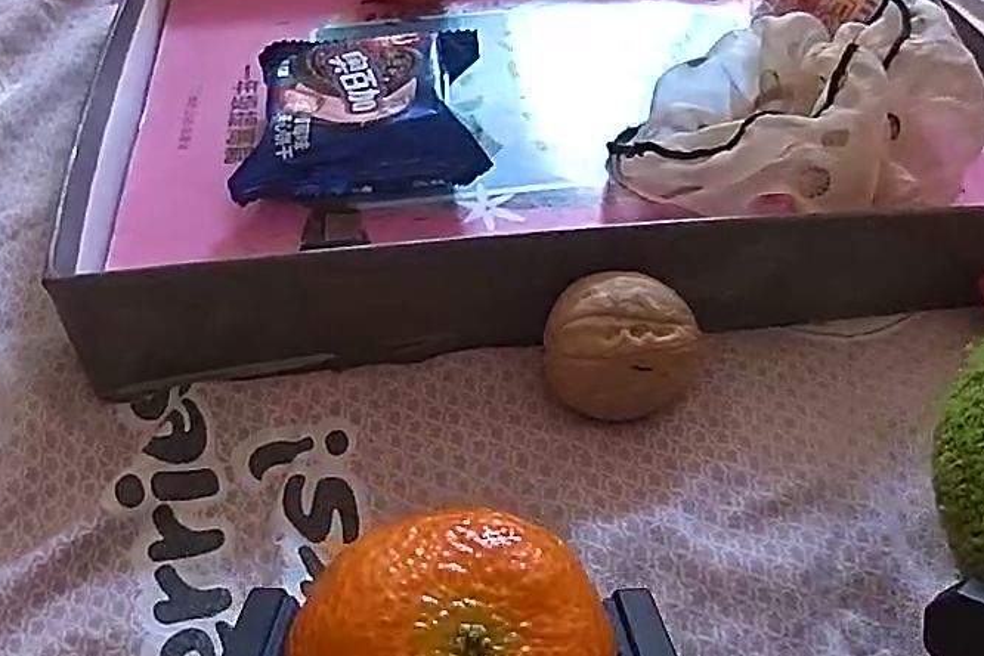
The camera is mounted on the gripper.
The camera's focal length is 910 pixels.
Prompt: To increase the gap between the blue snack packet at [359, 114] and the walnut by moving only the blue snack packet at [359, 114], do I sweep it left or right in the image? Return JSON.
Response: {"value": "left"}

Prompt: If the arm picks up the blue snack packet at [359, 114] and sets it down on the walnut, is its sideways motion in the image leftward? Return JSON.
Response: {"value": "no"}

